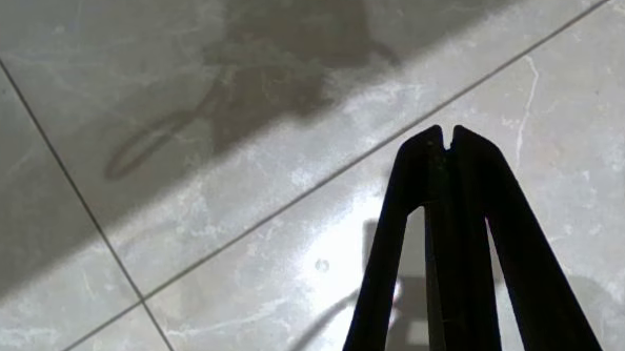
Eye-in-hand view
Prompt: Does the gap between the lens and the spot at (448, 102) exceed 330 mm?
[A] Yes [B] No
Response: A

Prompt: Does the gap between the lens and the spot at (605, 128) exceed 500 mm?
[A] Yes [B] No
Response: A

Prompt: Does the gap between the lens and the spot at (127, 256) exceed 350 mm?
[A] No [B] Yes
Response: B

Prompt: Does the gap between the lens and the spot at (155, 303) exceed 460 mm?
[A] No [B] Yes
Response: B

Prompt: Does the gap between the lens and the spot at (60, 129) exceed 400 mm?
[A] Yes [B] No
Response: A

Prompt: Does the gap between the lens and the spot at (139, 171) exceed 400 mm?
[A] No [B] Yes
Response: B

